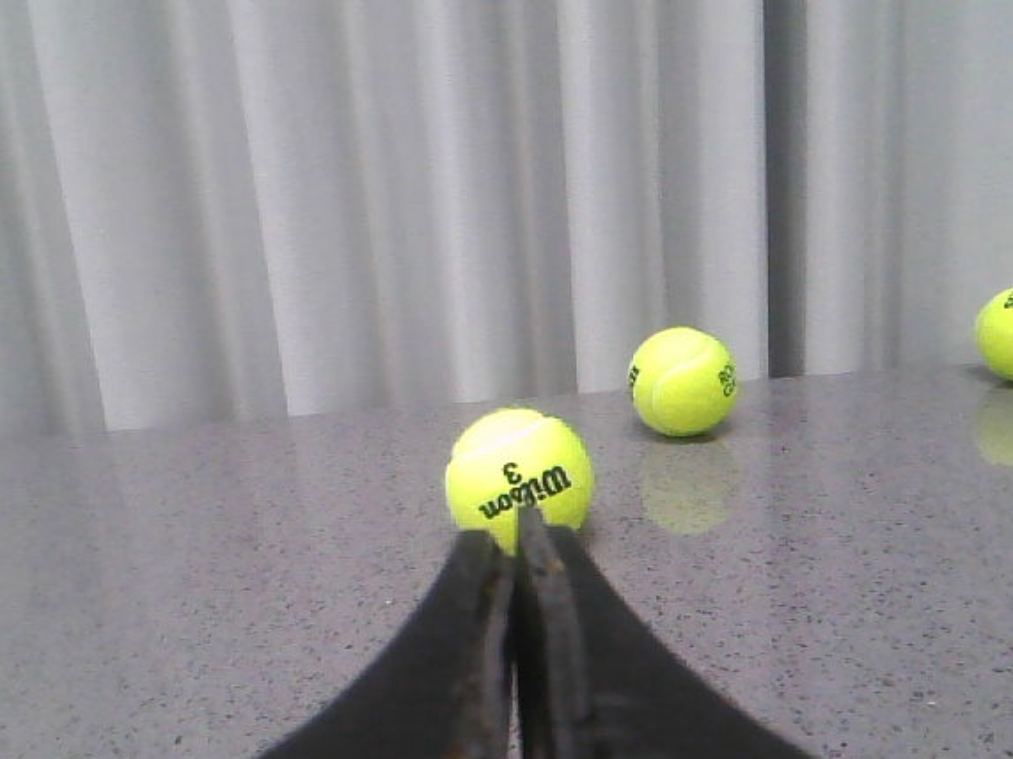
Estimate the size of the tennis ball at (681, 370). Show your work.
Real size ~ 6.7 cm
Edge pixels: (678, 327), (686, 435)
Size in pixels = sqrt((686 - 678)**2 + (435 - 327)**2) = 108 px
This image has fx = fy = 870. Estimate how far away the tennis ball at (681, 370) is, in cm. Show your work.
Depth = focal length * real size / size in pixels = 870 * 6.7 / 108 = 54.0 cm
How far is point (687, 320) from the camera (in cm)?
67.2
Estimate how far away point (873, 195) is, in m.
0.643
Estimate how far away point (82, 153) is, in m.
0.622
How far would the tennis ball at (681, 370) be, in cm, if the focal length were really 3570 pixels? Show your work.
Depth = focal length * real size / size in pixels = 3570 * 6.7 / 108 = 221.5 cm
